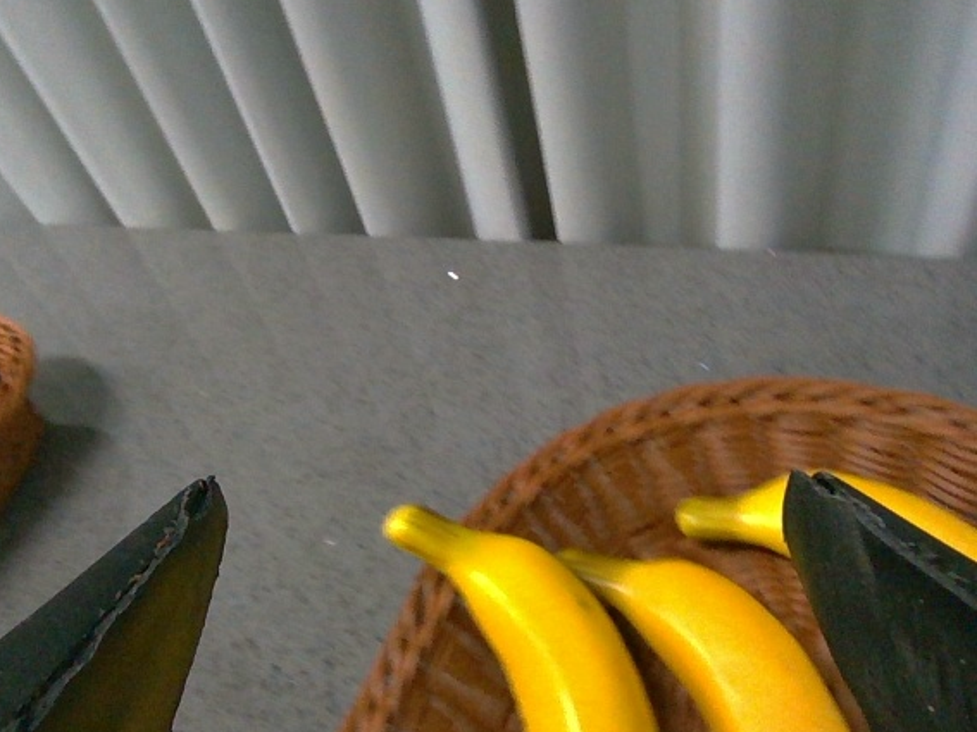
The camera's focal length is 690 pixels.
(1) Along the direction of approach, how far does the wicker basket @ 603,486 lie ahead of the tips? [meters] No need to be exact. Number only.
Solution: 0.14
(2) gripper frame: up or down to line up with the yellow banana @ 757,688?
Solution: down
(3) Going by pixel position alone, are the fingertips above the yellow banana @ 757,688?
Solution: yes
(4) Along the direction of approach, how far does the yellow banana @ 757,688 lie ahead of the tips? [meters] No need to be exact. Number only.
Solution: 0.04
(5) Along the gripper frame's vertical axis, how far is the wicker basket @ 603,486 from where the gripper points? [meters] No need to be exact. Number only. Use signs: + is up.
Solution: -0.13
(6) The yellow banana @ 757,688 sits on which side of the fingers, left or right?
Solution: right
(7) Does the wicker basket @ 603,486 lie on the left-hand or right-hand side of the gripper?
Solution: right
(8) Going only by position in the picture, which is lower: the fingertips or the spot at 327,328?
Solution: the fingertips
